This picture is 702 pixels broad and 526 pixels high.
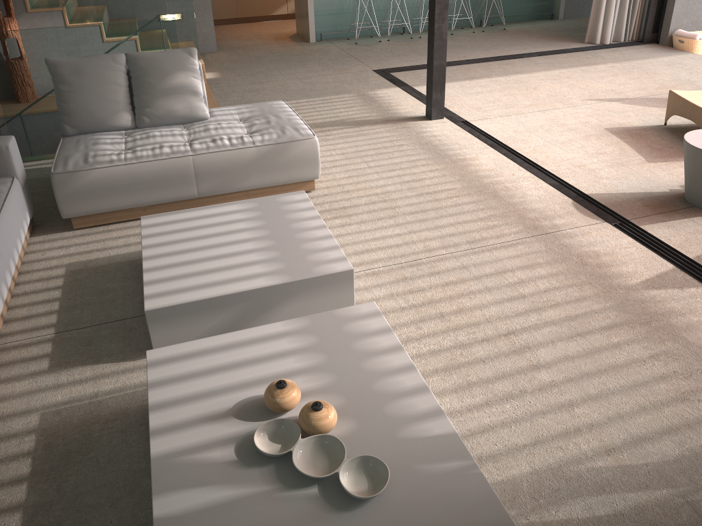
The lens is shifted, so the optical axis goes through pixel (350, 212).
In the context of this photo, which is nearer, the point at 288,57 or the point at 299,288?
the point at 299,288

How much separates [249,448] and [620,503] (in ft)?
3.85

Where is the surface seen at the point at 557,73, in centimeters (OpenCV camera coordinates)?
(227, -153, 666)

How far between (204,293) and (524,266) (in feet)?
5.34

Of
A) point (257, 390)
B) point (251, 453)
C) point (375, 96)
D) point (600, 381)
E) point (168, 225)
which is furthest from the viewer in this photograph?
point (375, 96)

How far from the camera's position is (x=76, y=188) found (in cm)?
349

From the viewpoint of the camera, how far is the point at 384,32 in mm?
8893

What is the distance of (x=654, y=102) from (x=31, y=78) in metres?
5.30

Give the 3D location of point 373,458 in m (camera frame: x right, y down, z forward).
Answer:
(0.07, 0.71, 1.74)

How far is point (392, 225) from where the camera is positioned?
3.58 m

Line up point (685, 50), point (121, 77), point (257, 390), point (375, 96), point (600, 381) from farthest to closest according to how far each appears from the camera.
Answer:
point (685, 50), point (375, 96), point (121, 77), point (600, 381), point (257, 390)

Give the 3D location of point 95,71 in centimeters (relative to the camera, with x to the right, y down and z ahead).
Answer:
(-165, -91, 391)

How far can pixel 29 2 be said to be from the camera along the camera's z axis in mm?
6049

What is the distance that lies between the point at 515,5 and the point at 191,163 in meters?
7.32

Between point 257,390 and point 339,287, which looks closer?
point 257,390

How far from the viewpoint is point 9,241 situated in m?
2.98

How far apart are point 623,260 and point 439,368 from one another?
1.33 metres

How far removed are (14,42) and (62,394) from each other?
298cm

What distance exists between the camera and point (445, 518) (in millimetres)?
1597

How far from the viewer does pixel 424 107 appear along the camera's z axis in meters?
5.62

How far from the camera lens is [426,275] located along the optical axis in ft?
10.1

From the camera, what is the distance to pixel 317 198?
3.95 meters

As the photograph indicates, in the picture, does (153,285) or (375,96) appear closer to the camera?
(153,285)
